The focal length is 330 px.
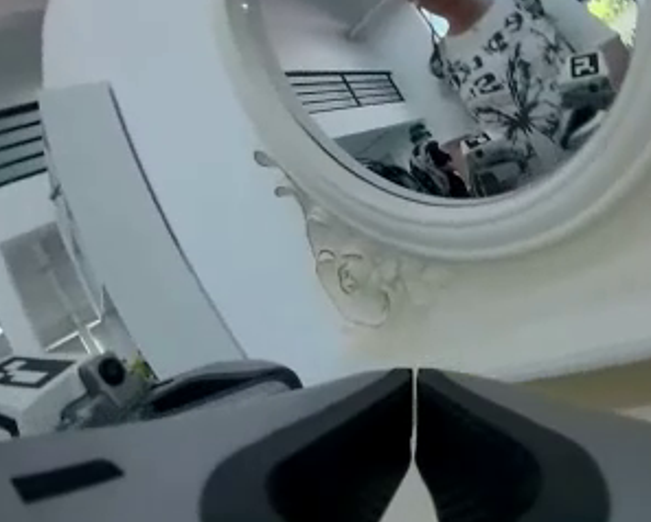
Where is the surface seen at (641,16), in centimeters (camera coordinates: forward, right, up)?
(12.5, 21.7, 17.0)

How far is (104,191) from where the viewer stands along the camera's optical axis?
100.5cm

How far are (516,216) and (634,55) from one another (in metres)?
0.16

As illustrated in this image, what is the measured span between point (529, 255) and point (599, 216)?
7.6 cm

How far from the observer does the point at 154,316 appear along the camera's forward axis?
1009 mm

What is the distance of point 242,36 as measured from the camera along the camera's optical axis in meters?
0.42

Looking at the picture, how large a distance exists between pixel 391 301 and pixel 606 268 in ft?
0.82

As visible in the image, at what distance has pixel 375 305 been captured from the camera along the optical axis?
432mm

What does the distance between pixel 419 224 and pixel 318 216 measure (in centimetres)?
14.6

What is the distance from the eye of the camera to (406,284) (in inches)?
15.21

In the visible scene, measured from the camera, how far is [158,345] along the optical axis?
995 millimetres

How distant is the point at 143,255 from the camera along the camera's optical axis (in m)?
1.03

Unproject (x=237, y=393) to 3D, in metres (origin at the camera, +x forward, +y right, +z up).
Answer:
(0.169, -0.045, -0.066)

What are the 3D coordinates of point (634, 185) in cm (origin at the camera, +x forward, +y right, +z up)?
(17.5, 22.9, 4.9)

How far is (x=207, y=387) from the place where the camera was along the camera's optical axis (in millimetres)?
182

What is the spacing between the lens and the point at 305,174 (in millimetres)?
415
